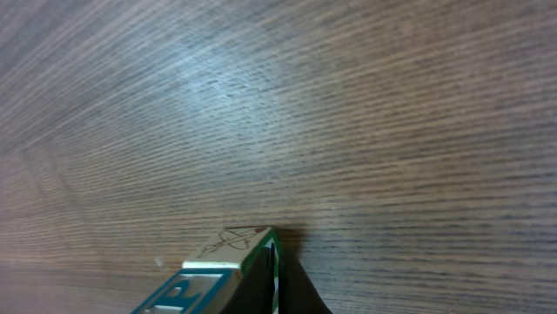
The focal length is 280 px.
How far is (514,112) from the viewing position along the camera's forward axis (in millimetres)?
79

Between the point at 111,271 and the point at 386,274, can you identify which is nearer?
the point at 386,274

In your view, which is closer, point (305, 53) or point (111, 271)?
point (305, 53)

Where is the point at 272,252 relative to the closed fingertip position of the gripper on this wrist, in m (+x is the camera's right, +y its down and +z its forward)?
(-0.001, 0.005, 0.023)

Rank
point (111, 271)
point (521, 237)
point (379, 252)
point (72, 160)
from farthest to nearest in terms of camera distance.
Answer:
1. point (111, 271)
2. point (72, 160)
3. point (379, 252)
4. point (521, 237)

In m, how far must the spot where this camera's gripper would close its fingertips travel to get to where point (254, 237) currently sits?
0.03

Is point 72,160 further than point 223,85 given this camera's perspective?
Yes

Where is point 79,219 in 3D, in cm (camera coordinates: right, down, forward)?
(-13.9, 4.5, 19.9)

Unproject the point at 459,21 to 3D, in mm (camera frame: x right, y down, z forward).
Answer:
(52, -38, 79)

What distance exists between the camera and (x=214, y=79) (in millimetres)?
118

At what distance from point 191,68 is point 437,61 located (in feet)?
0.30

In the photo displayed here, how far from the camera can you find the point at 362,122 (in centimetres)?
9.8

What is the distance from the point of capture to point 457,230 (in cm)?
9.5

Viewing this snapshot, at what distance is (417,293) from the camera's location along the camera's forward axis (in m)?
0.11

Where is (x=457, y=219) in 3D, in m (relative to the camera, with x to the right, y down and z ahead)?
(0.061, 0.021, 0.094)

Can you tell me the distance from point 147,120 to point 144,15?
0.158 feet

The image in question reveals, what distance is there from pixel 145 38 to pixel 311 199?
103 mm

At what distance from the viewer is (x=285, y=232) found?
0.13 metres

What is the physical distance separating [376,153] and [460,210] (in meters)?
0.03

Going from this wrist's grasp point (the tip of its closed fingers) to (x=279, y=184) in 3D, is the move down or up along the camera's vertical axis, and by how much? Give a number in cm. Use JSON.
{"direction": "up", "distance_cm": 2.3}

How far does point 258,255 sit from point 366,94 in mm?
63

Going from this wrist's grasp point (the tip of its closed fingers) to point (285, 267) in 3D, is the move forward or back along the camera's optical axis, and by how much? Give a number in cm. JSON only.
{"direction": "back", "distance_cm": 1.9}

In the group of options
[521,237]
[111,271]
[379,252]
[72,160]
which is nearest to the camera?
[521,237]

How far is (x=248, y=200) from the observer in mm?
129

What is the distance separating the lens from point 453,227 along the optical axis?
95 millimetres

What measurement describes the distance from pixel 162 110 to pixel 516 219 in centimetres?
14.4

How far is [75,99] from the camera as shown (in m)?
0.16
